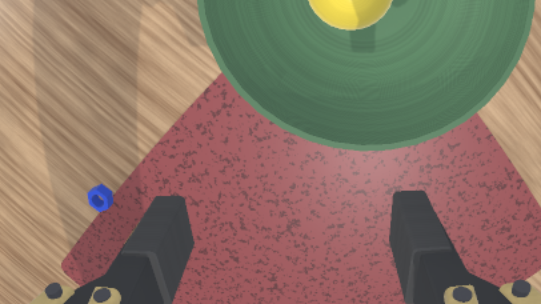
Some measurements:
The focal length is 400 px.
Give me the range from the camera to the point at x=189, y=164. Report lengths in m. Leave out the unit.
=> 0.248
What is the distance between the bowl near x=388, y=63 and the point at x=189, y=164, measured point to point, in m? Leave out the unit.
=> 0.132
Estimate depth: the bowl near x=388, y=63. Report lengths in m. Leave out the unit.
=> 0.197
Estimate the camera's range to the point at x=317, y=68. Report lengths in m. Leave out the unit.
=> 0.200
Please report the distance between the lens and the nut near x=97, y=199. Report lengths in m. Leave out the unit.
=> 0.269
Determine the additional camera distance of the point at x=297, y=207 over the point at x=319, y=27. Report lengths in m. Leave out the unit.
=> 0.052
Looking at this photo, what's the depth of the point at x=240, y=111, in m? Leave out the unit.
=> 0.228
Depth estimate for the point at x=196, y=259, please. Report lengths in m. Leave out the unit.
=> 0.280
